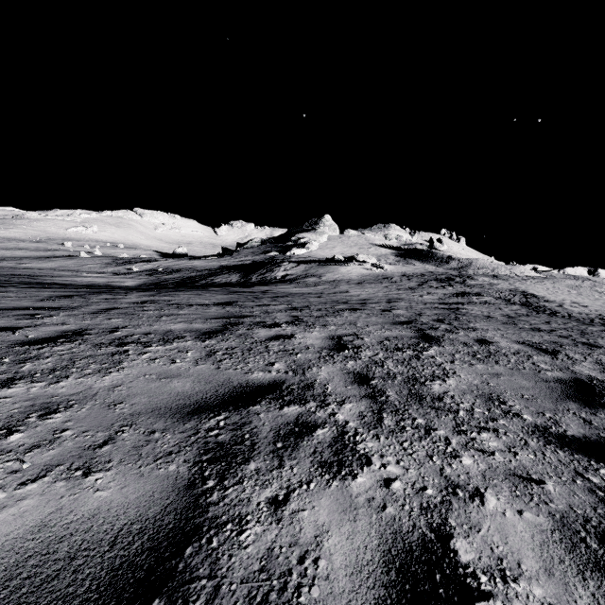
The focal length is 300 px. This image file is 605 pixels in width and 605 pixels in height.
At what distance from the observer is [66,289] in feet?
33.2

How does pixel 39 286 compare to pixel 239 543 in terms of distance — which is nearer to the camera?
pixel 239 543

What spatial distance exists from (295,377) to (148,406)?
151 cm

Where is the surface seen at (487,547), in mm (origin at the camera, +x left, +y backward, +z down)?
(-891, -1459, 1183)

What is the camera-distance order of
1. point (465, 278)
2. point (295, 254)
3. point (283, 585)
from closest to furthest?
point (283, 585) → point (465, 278) → point (295, 254)

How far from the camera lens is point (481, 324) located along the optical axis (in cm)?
861

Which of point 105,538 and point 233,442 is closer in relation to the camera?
point 105,538

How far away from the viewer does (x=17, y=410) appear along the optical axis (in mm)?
2287

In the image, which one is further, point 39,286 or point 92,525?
point 39,286

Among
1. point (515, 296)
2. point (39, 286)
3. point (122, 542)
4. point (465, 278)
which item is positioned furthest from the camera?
point (465, 278)

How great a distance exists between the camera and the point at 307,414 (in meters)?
2.61

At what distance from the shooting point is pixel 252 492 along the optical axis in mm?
1680

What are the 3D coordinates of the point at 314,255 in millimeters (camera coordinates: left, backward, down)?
(-2211, -56594, -8754)

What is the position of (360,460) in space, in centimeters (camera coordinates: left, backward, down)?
(-39, -204, 107)

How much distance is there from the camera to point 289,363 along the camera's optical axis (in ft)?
12.8

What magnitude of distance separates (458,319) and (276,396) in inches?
320

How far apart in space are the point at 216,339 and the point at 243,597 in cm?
376

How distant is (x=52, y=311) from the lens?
588cm

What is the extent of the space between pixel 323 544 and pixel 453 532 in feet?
2.22

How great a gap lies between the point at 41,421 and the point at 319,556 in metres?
2.14

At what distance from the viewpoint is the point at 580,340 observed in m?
7.37

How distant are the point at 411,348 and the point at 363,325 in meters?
1.79

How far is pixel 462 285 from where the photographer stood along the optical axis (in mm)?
24438
